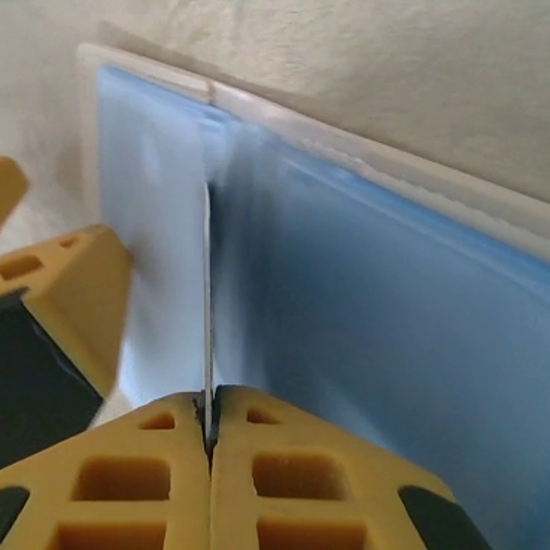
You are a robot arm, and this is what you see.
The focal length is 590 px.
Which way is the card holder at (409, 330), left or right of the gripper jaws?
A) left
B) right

B

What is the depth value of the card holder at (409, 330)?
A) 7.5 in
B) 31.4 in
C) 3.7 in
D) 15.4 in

C

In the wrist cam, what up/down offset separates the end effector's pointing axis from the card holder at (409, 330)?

Up: 0.5 in.

